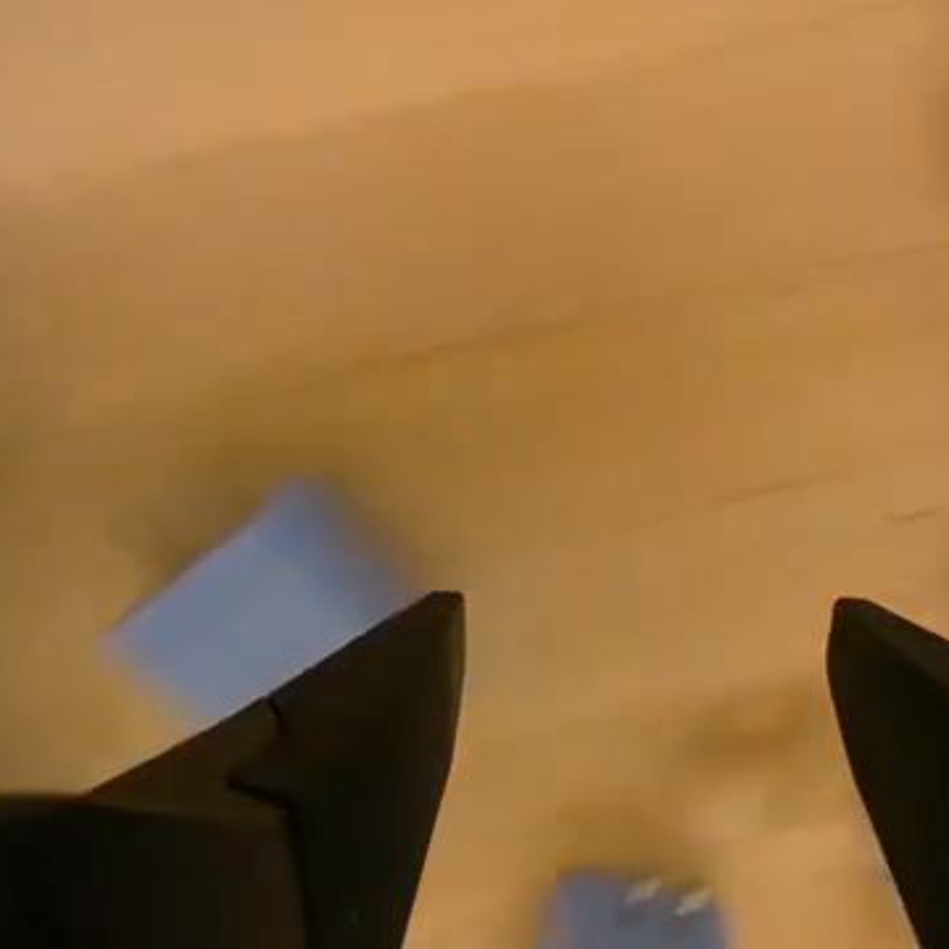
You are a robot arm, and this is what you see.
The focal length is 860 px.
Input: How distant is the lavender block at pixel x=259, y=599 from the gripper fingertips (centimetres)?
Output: 8.7 centimetres
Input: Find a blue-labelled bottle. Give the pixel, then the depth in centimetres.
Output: I'd need a view that shows the blue-labelled bottle, and this one doesn't.
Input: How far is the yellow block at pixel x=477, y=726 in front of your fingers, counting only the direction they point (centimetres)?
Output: I can't see the yellow block here.
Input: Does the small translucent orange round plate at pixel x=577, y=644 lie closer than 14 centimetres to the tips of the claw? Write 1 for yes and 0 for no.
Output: I don't see any small translucent orange round plate in this image.
